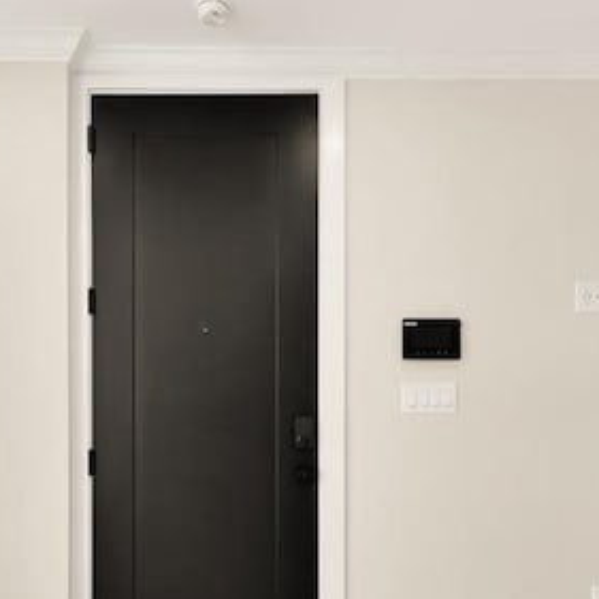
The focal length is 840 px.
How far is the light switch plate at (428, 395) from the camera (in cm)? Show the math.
Endpoints: (400, 397), (457, 397)
Actual size ≈ 23.2 cm
Size in the image = 457 − 400 = 57 px
Depth = focal length × actual size / size in the image = 840 × 23.2 / 57 = 341.9 cm
